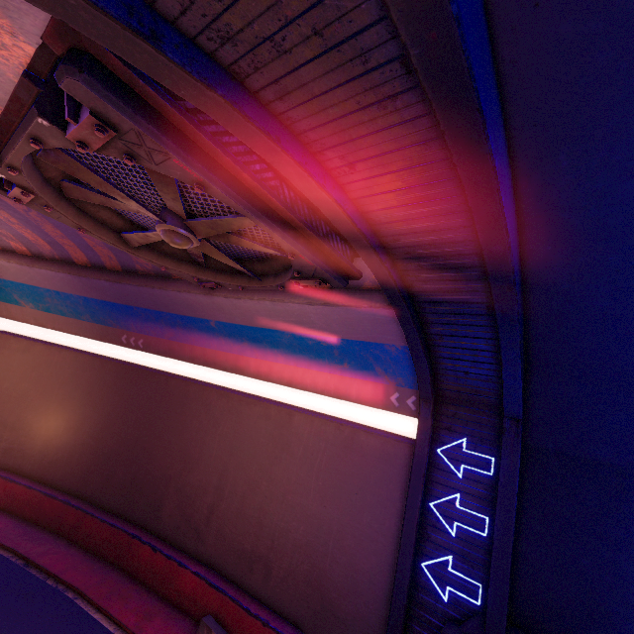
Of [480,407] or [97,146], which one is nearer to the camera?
[97,146]

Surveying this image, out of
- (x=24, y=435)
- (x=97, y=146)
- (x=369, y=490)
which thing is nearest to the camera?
(x=97, y=146)

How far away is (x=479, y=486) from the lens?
8.09 meters

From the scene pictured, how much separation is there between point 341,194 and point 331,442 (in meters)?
9.01

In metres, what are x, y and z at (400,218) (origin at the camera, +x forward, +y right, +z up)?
(5.25, 1.39, 1.63)

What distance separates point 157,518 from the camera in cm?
1329

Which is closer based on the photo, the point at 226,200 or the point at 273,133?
the point at 273,133

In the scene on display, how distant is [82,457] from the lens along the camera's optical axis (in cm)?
1516

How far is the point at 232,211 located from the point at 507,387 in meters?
7.37

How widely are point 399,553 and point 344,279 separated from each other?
24.4 ft

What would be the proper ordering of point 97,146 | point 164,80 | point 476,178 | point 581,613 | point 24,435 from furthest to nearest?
point 24,435, point 581,613, point 97,146, point 476,178, point 164,80

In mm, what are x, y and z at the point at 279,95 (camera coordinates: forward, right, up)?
(3426, -401, 2393)

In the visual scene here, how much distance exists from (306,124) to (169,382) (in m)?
14.2

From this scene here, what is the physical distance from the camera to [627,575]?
6.30 meters

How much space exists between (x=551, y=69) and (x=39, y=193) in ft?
27.0

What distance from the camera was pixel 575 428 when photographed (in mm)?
7227

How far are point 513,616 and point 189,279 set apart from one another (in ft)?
38.2

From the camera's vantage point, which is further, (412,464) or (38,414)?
(38,414)

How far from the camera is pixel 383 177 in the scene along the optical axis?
4473 mm

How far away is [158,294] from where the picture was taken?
1318 centimetres

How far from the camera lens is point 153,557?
40.0 feet

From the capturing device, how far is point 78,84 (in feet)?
10.4

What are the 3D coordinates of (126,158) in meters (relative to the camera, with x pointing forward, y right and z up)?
(4.11, -2.47, 2.06)
